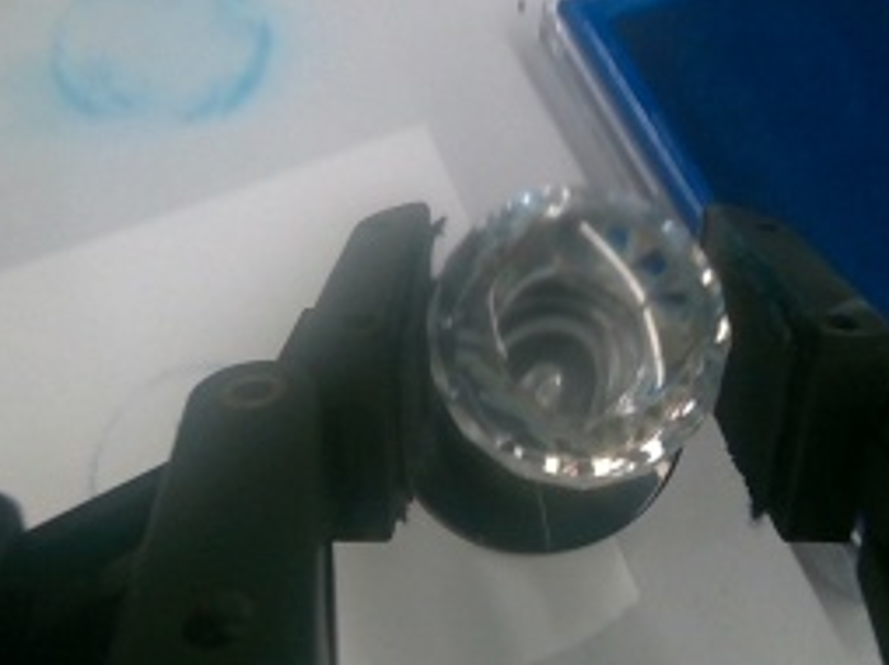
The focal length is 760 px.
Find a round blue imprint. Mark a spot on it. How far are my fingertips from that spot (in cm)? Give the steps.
Where the fingertips would meet: at (562, 289), depth: about 11.2 cm
Round blue imprint: at (162, 33), depth: about 17.2 cm
Ahead = object depth - fingertip depth = 17.2 - 11.2 = 6.0 cm
Right of the fingertips: about -8.6 cm
Down from the fingertips: about -5.5 cm
Distance = sqrt(ahead^2 + right^2 + down^2) = sqrt(6.0^2 + (-8.6)^2 + (-5.5)^2) = 11.8 cm
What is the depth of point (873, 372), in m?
0.07
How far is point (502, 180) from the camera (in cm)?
16.5
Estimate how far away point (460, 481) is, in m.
0.10
